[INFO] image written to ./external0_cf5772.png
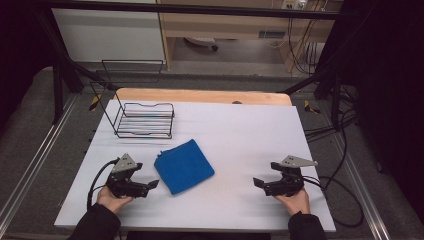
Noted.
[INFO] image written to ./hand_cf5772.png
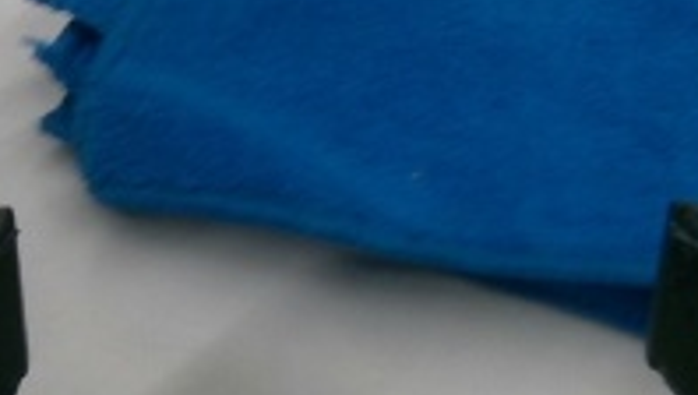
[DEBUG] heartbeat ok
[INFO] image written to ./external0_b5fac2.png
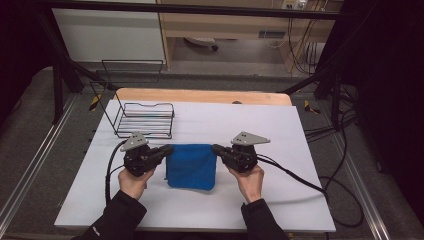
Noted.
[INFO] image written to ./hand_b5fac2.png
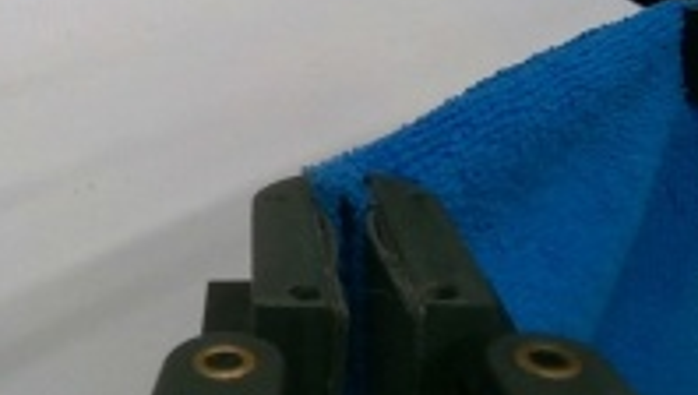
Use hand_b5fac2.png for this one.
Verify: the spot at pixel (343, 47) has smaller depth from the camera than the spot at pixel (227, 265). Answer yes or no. no
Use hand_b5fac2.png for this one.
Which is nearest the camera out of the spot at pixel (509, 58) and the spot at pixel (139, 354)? the spot at pixel (139, 354)
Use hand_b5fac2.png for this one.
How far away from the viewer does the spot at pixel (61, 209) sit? 27.2 cm
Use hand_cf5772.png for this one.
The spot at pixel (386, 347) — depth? 15.5 cm
